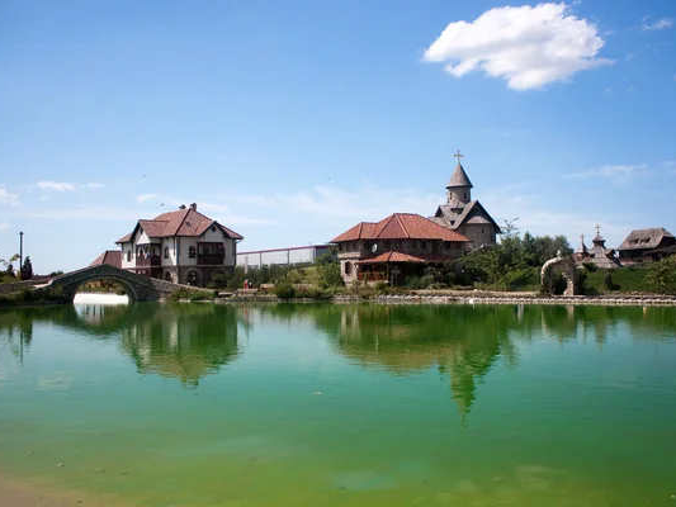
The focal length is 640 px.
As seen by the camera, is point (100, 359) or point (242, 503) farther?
point (100, 359)

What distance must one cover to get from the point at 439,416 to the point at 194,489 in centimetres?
501

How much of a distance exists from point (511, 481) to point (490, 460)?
2.52ft

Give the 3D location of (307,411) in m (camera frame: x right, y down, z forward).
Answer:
(-0.59, 3.07, 12.40)

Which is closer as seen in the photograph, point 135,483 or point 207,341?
point 135,483

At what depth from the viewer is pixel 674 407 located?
1231 cm

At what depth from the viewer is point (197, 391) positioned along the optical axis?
1452 cm

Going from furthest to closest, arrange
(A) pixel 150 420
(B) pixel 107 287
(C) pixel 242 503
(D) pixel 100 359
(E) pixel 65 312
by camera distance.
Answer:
(B) pixel 107 287
(E) pixel 65 312
(D) pixel 100 359
(A) pixel 150 420
(C) pixel 242 503

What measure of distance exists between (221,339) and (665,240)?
54145mm

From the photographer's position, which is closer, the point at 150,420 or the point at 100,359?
the point at 150,420

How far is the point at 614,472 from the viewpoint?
887cm

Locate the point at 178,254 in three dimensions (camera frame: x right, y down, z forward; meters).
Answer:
(-13.25, 0.06, 53.16)

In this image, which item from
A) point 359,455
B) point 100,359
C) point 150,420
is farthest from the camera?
point 100,359

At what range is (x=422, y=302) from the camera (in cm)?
4134

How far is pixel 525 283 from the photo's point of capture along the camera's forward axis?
44.6 m

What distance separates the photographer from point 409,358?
60.9ft

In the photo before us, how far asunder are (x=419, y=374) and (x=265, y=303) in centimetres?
2890

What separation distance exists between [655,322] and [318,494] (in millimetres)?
22713

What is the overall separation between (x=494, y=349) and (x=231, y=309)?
22093 mm

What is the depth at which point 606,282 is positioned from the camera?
133 feet

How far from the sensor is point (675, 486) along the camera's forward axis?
8.38 meters

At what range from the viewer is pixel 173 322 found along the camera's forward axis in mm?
31257

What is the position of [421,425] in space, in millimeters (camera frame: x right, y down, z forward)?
(1483, 3044, 11240)
